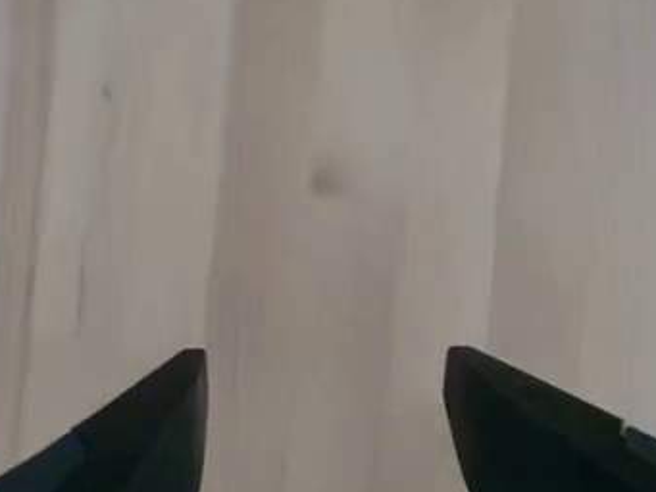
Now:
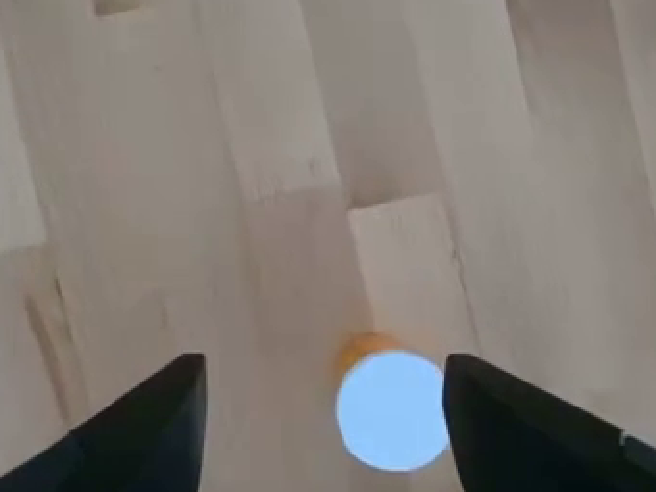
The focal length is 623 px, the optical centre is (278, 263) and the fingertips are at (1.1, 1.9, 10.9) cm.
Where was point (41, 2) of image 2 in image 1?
[263, 163]
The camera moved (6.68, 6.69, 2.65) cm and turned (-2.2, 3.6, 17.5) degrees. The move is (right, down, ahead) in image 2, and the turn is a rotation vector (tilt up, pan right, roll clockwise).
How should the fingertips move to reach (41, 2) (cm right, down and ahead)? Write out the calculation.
Same point in image 1: (263, 163)
Lens distortion: small
Corrected for the turn = (263, 163) rotated by (2.2, -3.6, -17.5) degrees = (191, 153)
Parallax in y = 153 - 2 = 151 px
Pixels from centre = 153 - 263 = -110 px
Depth = (focal length * move down - pixels from centre * move ahead) / parallax = (623 * 6.69 - (-110) * 2.65) / 151 = (4167.87 - (-291.5)) / 151 = 4459.37 / 151 = 29.5 cm
Right of the camera: about -11.4 cm
Down from the camera: about -12.5 cm
Offset = (right, down, depth) - fingertips = (-11.4, -12.5, 29.5) - (1.1, 1.9, 10.9) = (-12.5, -14.4, 18.6) cm
Between the fingers? no
